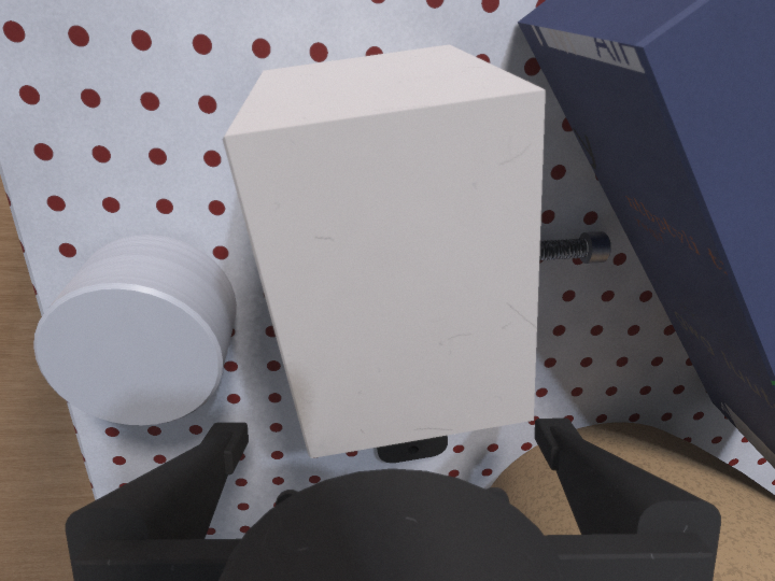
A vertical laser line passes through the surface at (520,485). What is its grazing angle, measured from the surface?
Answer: 20 degrees.
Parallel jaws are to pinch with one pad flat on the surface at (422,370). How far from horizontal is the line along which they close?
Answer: 90 degrees.
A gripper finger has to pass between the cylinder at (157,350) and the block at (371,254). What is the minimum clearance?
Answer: 2 cm.
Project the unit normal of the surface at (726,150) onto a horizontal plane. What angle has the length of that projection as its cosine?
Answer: 90 degrees.
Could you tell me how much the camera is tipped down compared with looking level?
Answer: 59 degrees.
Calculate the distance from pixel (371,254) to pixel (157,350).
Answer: 7 cm.
